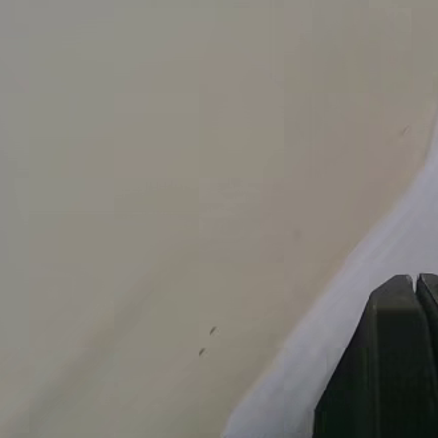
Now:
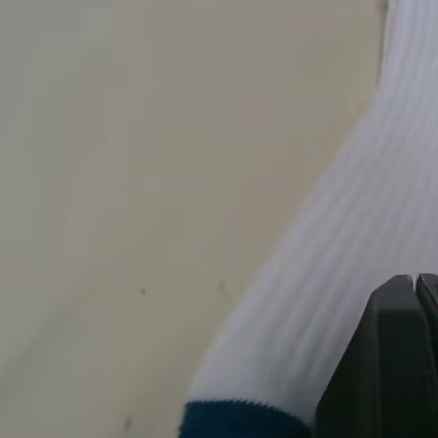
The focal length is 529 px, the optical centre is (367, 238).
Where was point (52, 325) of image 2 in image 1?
[121, 272]
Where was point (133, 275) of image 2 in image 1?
[192, 238]
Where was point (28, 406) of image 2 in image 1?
[97, 335]
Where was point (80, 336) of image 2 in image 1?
[144, 284]
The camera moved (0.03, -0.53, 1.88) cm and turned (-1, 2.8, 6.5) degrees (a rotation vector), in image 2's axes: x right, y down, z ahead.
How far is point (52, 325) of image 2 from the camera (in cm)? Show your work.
In image 1: (121, 272)
Lens distortion: small
With the camera's turn undone = (121, 272) rotated by (1, -2.8, -6.5) degrees = (94, 293)
Parallax in x = 94 − 52 = 42 px
Pixels from centre = 94 − 367 = -273 px
Depth = (focal length × move right − pixels from centre × move ahead) / parallax = (529 × 0.03 − (-273) × 1.88) / 42 = (15.87 − (-513.24)) / 42 = 529.11 / 42 = 12.6 cm
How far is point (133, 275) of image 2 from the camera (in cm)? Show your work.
In image 1: (192, 238)
Lens distortion: small
With the camera's turn undone = (192, 238) rotated by (1, -2.8, -6.5) degrees = (164, 250)
Parallax in x = 164 − 133 = 31 px
Pixels from centre = 164 − 367 = -203 px
Depth = (focal length × move right − pixels from centre × move ahead) / parallax = (529 × 0.03 − (-203) × 1.88) / 31 = (15.87 − (-381.64)) / 31 = 397.51 / 31 = 12.8 cm
